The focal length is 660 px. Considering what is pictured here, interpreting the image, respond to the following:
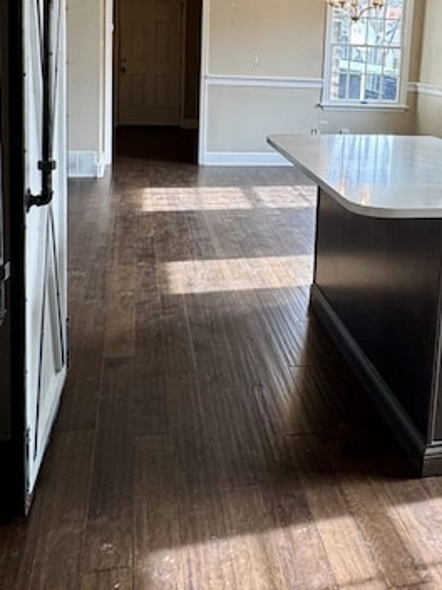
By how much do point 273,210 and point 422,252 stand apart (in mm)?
3488

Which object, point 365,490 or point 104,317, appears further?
point 104,317

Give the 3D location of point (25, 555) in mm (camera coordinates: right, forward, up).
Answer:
(-509, 2122, -673)

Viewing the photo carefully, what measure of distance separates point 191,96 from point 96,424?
8.58 metres

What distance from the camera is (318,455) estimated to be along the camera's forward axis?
251cm

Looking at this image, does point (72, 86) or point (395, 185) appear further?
point (72, 86)

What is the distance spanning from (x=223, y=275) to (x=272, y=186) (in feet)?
8.62

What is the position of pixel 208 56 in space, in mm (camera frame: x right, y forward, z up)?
(-152, 7221, 2704)

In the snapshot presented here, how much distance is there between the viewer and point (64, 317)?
2.85m

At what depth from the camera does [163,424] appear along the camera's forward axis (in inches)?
107

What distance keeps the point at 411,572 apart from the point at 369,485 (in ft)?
1.26

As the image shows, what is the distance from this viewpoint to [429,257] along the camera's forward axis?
88.1 inches

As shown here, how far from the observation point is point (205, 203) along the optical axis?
5.90m

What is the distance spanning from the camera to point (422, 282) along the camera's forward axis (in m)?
2.30

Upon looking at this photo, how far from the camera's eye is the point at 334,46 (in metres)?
7.40

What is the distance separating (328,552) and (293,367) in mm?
1094

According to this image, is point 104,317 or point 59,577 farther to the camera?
point 104,317

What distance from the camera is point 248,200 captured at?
605 cm

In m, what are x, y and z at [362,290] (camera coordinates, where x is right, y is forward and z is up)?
(0.63, 2.95, 0.03)

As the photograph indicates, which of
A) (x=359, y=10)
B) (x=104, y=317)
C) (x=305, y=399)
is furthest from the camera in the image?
(x=359, y=10)

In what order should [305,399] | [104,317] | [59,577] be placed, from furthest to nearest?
1. [104,317]
2. [305,399]
3. [59,577]

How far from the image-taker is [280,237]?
4.97 m

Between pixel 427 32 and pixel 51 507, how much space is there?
7.03 metres
